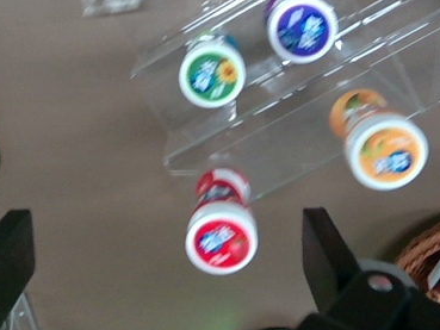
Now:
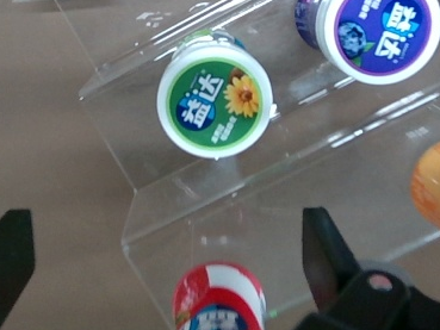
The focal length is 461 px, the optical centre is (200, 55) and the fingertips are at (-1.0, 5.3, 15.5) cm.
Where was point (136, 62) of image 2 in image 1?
[165, 51]
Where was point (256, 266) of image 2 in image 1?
[245, 169]
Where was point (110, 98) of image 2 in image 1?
[149, 75]
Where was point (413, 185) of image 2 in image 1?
[330, 118]
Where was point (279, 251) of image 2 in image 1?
[257, 161]
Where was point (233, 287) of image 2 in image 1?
[229, 179]
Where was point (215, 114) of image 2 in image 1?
[212, 83]
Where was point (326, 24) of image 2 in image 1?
[271, 30]
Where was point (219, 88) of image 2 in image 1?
[213, 69]
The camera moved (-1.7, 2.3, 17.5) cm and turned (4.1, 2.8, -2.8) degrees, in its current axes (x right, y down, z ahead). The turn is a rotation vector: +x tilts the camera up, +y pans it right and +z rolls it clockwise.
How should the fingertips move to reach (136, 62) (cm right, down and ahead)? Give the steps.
Same point in image 1: (165, 51)
Lens distortion: small, but the point shifts too little to triangulate reliably
Estimated depth ≈ 37.9 cm
Right of the camera = (x − centre x) × depth ÷ focal length = (136 − 200) × 37.9 ÷ 461 = -5.3 cm
Down from the camera = (y − centre y) × depth ÷ focal length = (62 − 55) × 37.9 ÷ 461 = 0.6 cm
Offset = (right, down, depth) − fingertips = (-5.3, 0.6, 37.9) − (-1.0, 5.3, 15.5) = (-4.3, -4.7, 22.4) cm
If I closed now, would that point be between the fingertips? no
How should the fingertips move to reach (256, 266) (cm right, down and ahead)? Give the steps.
Same point in image 1: (245, 169)
Lens distortion: small
Corrected for the turn = (245, 169) rotated by (-4.1, -2.8, 2.8) degrees = (217, 206)
Shift in y = 206 − 266 = -60 px
Pixels from centre = 206 − 55 = 151 px
Depth = (focal length × move down − pixels from centre × move ahead) ÷ shift = (461 × 2.3 − 151 × 17.5) ÷ (-60) = (1060.3 − 2642.5) ÷ (-60) = -1582.2 ÷ (-60) = 26.4 cm
Right of the camera = (x − centre x) × depth ÷ focal length = (256 − 200) × 26.4 ÷ 461 = 3.2 cm
Down from the camera = (y − centre y) × depth ÷ focal length = (266 − 55) × 26.4 ÷ 461 = 12.1 cm
Offset = (right, down, depth) − fingertips = (3.2, 12.1, 26.4) − (-1.0, 5.3, 15.5) = (4.2, 6.8, 10.9) cm
If I closed now, would that point be between the fingertips? no
